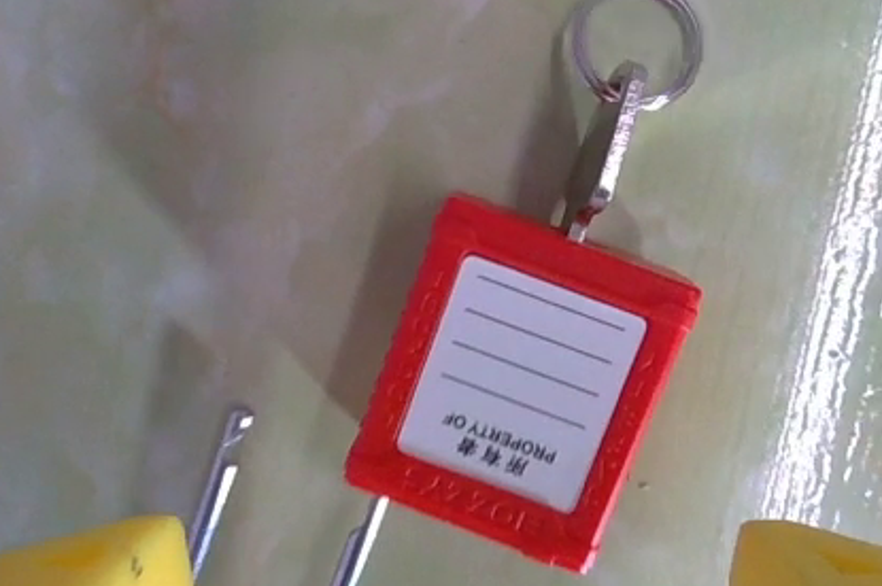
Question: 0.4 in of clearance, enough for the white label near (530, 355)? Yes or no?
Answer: No

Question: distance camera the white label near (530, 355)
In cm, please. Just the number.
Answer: 11.9

